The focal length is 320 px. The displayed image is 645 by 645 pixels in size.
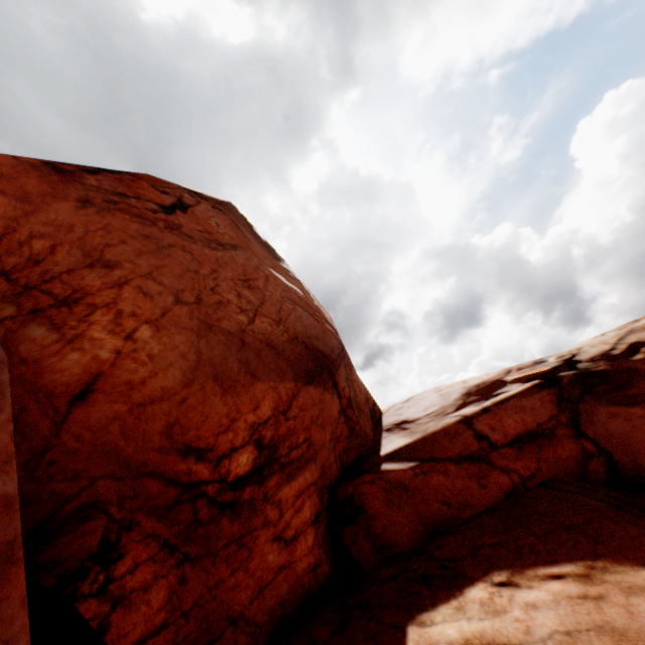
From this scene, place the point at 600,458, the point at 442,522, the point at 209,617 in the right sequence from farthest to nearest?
the point at 600,458, the point at 442,522, the point at 209,617

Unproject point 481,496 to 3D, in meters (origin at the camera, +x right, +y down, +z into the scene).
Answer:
(3.73, 4.08, 7.57)

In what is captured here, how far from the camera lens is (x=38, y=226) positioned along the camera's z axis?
560 cm

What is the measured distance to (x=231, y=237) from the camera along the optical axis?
9750 millimetres

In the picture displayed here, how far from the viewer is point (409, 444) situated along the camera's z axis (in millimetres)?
8992

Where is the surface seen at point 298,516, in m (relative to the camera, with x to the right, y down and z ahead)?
(-0.48, 3.94, 6.54)

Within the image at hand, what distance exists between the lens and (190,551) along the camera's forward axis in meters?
5.71

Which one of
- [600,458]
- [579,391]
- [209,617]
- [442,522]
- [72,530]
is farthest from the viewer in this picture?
[579,391]

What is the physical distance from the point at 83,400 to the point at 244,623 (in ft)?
16.4

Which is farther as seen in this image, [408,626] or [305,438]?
[305,438]

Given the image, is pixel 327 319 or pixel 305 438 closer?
pixel 305 438

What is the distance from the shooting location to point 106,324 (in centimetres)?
534

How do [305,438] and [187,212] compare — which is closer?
[305,438]

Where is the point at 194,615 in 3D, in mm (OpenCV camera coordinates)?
(-2223, 5064, 5578)

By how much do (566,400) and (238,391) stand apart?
8.89 metres

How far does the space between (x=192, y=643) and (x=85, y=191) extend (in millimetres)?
8625

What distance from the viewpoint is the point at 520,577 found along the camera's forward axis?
5.39 metres

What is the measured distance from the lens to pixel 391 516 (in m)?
7.24

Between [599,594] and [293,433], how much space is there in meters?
5.42

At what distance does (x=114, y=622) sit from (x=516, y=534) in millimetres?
7155

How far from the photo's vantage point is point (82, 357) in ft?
17.1

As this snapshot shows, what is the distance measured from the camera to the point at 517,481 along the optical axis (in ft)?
25.2

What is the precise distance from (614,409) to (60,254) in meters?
12.8
